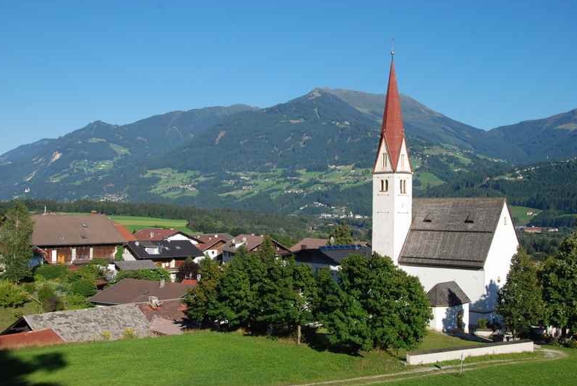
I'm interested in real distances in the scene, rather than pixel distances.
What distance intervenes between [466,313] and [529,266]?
275 inches

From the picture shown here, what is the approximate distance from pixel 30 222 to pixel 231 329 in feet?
95.6

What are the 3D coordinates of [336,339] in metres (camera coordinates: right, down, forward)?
(2.68, 8.25, 35.16)

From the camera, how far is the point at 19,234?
61112 mm

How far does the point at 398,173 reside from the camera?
53451mm

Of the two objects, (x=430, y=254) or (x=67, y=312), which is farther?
(x=430, y=254)

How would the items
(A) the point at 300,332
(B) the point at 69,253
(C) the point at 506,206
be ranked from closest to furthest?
(A) the point at 300,332, (C) the point at 506,206, (B) the point at 69,253

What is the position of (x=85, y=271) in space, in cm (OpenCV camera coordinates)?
(-2175, 844, 6711)

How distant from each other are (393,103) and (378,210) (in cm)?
945

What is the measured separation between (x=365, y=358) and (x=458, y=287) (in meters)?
17.2

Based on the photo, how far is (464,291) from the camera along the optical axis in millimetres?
49386

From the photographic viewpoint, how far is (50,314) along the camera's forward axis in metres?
41.5

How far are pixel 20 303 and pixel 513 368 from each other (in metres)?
40.1

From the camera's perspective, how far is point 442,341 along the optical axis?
42.6 m

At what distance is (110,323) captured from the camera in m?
43.3

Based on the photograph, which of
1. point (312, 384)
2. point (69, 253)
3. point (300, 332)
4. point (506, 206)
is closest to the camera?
point (312, 384)

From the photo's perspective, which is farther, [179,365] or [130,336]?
[130,336]

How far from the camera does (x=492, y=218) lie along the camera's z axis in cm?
5022

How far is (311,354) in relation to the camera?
118 feet

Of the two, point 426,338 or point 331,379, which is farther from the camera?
point 426,338

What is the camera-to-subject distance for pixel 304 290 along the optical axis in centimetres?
4060

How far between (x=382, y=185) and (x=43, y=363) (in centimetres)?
3146

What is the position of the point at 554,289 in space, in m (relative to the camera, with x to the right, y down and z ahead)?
(17.50, 6.32, 41.04)
